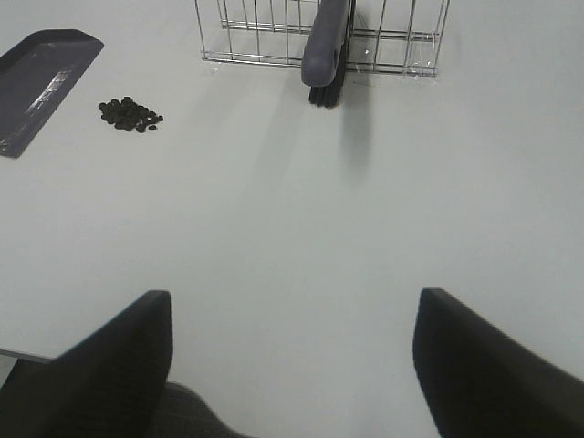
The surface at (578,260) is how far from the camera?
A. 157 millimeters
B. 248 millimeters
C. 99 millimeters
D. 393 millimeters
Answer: D
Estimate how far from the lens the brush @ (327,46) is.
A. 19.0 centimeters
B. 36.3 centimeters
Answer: B
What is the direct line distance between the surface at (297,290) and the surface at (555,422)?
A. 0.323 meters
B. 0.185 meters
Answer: A
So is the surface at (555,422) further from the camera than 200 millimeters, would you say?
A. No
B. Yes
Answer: A
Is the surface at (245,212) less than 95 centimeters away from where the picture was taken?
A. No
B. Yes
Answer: B
